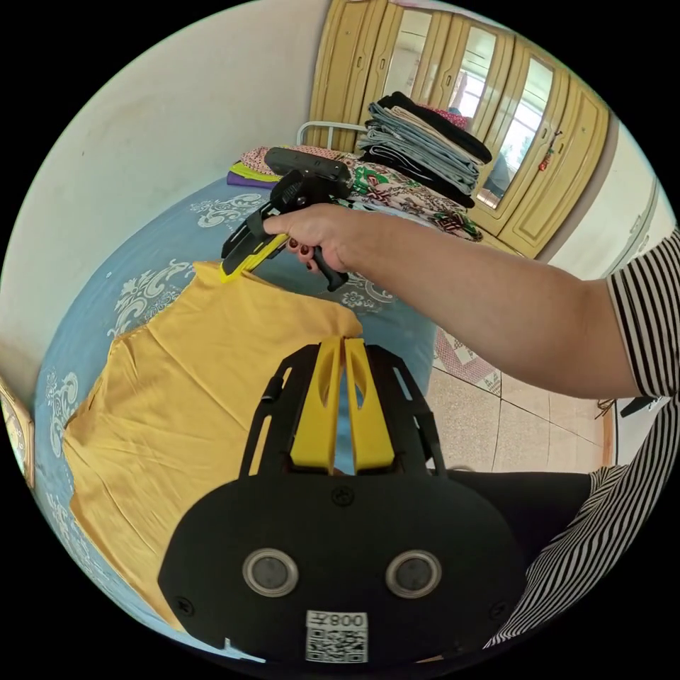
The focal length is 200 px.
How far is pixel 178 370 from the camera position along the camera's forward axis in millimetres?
251

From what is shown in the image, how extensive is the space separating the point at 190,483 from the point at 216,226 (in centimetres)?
62.4

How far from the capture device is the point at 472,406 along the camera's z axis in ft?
3.153

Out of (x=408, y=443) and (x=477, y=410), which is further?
(x=477, y=410)

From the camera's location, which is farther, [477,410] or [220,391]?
[477,410]

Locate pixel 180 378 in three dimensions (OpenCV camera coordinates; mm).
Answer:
(-254, 50, 248)

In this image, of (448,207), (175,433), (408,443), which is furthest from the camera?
(448,207)

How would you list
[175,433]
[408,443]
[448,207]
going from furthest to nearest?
[448,207] → [175,433] → [408,443]

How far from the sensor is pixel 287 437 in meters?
0.068

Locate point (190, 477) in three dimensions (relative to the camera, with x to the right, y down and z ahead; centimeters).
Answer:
(-20.5, 17.7, 18.5)

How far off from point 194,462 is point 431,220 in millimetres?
553

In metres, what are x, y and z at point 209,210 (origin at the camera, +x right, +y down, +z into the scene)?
(-0.465, -0.474, 0.504)

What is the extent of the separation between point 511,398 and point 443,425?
2.009 ft

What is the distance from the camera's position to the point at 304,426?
0.073 m

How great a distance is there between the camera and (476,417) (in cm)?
93.0

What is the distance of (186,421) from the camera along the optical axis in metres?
0.225

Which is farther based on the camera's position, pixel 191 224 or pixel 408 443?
pixel 191 224

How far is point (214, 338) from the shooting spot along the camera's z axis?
0.270 m

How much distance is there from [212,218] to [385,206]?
0.534 meters

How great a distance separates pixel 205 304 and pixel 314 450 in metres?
0.334

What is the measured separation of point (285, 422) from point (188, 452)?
0.258 meters

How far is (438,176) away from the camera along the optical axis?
0.504 meters

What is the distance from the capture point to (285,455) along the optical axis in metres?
0.063
